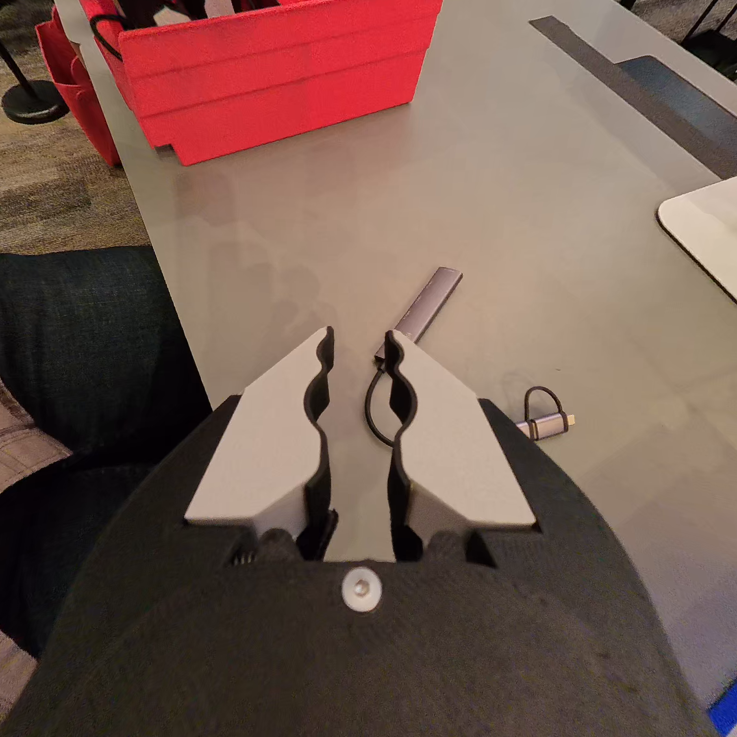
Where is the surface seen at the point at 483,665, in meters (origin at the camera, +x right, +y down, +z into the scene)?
(0.015, 0.039, 0.044)

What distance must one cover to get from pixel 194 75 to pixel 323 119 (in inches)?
5.13

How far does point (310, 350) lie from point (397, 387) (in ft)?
0.110

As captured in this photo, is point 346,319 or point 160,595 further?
point 346,319

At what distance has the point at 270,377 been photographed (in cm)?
10.0

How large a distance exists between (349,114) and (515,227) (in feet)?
0.708

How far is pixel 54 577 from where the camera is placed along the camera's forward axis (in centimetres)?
20.6

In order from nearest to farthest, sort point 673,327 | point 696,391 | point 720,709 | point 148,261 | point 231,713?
point 231,713 → point 720,709 → point 696,391 → point 673,327 → point 148,261

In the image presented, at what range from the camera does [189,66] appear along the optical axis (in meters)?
0.242

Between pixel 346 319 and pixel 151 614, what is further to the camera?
pixel 346 319

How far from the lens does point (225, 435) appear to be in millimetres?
80

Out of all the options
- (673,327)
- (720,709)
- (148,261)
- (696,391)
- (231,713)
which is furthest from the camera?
(148,261)

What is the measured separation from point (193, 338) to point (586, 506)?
256 millimetres

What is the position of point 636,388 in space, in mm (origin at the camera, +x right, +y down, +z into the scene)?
(210, 15, 264)

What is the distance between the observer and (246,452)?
7.6 cm

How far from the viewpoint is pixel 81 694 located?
0.039m

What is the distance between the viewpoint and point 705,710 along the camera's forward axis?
19.1cm

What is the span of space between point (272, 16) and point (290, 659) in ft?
1.201

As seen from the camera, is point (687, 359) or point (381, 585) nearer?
point (381, 585)

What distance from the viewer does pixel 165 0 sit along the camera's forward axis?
23.2 centimetres

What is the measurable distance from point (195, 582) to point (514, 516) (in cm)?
5.7

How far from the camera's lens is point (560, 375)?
0.263 m

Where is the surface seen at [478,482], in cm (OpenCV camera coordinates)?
(2.3, 2.4, 7.2)
